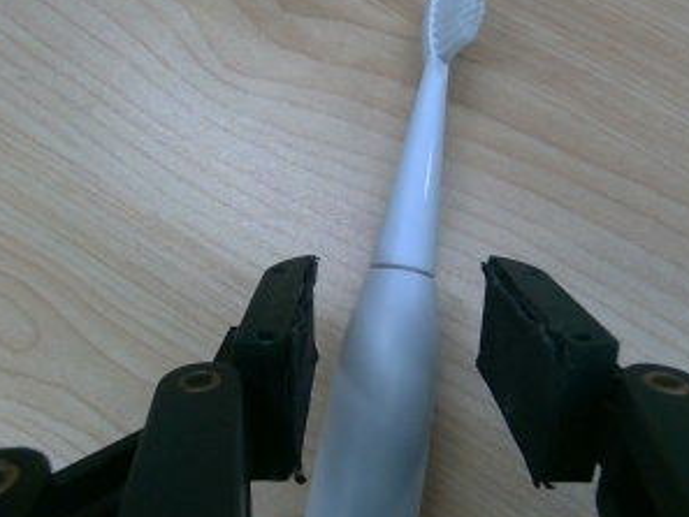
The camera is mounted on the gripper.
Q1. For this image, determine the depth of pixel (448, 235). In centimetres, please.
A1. 13.5

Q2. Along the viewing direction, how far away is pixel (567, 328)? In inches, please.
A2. 2.8

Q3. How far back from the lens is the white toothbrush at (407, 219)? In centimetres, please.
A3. 12.6

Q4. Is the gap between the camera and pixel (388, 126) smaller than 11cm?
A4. nope

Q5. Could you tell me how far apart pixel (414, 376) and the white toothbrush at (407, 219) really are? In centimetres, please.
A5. 3.9

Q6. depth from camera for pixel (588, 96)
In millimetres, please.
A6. 139

